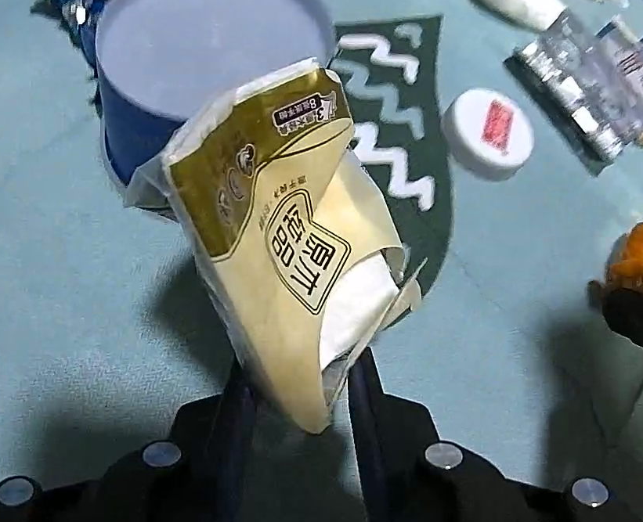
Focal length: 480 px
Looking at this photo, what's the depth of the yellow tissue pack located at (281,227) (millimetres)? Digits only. 102
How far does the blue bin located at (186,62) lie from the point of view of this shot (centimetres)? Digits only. 12.4
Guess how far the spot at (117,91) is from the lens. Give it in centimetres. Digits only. 11.6
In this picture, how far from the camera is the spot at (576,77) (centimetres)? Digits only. 21.6
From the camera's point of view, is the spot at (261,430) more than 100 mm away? Yep.
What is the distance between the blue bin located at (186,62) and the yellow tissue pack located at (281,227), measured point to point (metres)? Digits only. 0.060
